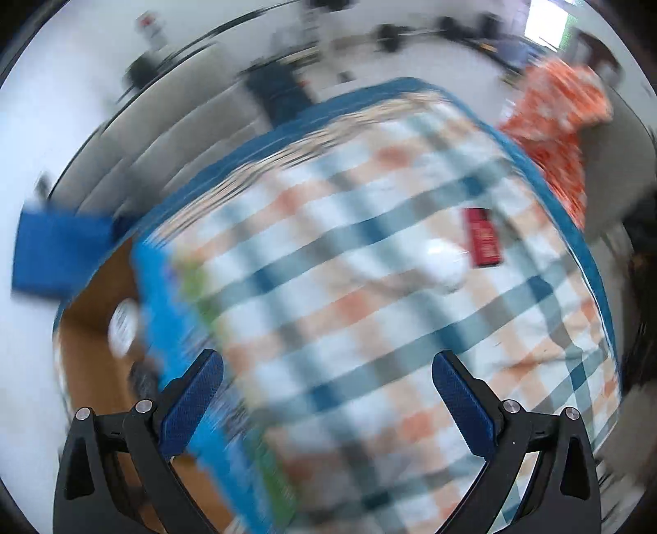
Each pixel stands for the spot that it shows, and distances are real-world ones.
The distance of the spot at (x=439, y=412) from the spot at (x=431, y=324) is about four inches.
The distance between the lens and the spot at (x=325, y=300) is eleven inches.
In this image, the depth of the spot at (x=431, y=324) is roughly ten inches.
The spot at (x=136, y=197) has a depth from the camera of twenty-seven inches.
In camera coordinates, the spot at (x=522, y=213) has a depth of ten inches.
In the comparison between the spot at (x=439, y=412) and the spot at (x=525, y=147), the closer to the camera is the spot at (x=439, y=412).
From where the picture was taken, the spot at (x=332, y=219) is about eleven inches away.
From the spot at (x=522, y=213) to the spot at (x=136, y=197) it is forty-two inches.
